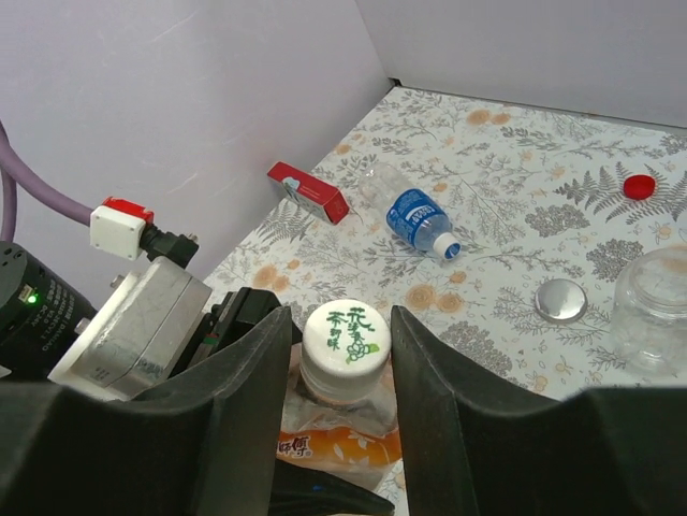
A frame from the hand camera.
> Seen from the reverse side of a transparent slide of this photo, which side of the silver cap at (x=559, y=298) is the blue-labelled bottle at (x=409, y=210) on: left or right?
Right
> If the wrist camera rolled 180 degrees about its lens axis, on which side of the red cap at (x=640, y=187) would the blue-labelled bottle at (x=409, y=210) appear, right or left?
Right
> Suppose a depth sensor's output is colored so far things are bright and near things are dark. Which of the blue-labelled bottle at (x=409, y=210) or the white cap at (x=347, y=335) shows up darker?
The white cap
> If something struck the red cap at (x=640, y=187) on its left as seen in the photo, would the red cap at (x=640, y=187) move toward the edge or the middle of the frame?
The edge
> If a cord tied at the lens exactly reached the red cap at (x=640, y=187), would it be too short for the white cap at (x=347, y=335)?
No
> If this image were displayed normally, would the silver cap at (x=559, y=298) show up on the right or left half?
Right
